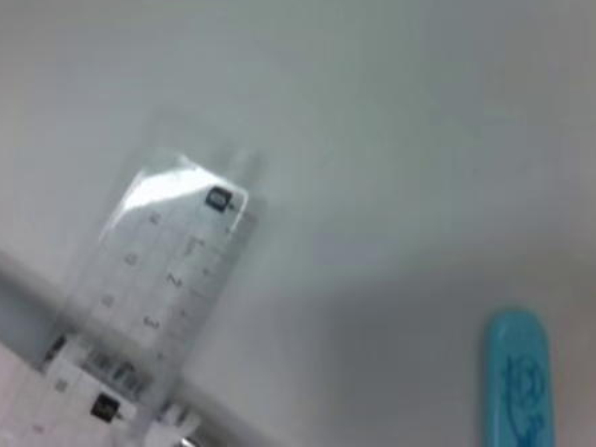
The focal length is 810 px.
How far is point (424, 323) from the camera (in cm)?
19.2
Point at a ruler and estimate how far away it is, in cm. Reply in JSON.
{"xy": [142, 300], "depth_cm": 18.2}
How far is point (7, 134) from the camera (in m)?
0.194
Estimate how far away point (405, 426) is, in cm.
18.7
